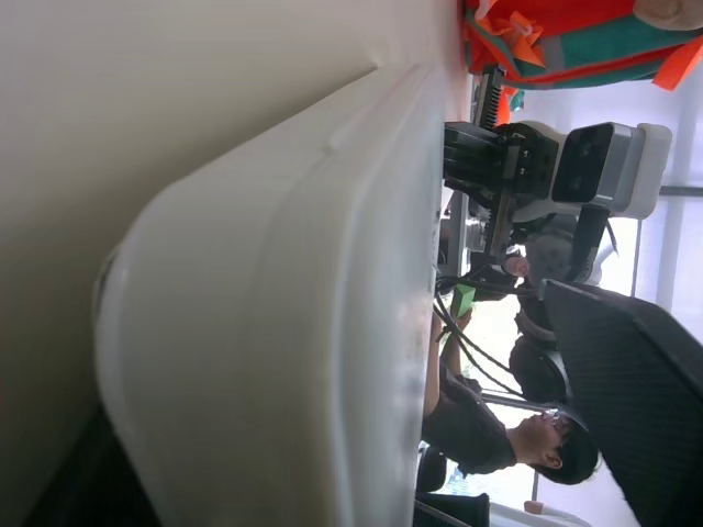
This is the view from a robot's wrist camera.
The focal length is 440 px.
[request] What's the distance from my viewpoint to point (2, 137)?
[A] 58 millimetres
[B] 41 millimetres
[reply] [A]
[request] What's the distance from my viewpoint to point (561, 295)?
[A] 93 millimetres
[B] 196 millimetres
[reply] [A]
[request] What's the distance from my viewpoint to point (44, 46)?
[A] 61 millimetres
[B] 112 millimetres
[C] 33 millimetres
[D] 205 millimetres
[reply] [A]
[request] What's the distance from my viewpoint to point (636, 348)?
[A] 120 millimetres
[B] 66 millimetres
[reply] [B]
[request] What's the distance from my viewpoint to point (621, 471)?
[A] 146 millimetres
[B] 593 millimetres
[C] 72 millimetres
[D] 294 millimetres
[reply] [C]
